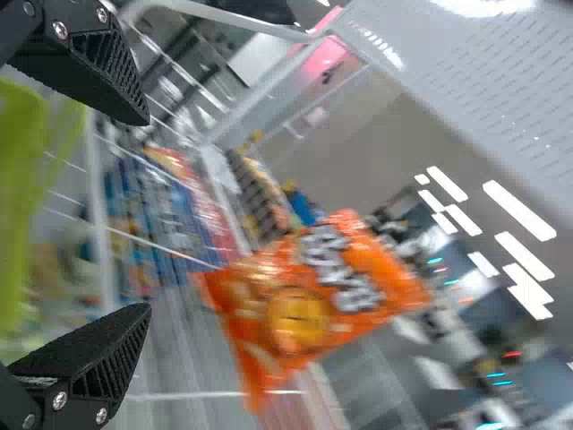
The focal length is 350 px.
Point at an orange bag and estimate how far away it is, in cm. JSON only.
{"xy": [325, 284], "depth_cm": 38.4}
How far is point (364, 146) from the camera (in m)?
2.243
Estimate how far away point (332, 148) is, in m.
2.179
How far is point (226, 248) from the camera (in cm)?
56.3
